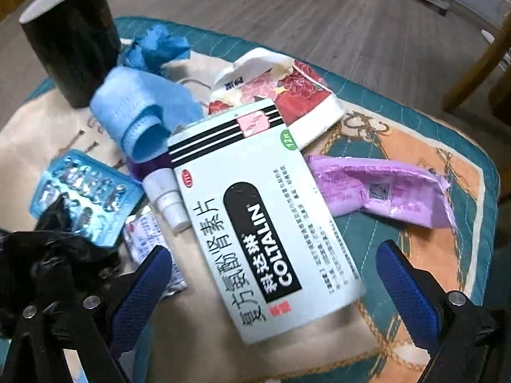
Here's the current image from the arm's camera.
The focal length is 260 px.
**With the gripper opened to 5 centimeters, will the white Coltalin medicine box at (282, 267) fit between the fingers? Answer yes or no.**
no

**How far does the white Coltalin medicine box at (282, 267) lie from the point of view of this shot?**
I'd say 12.4 centimeters.

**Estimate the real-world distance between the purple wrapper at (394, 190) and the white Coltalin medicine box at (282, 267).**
I'd say 8.7 centimeters.

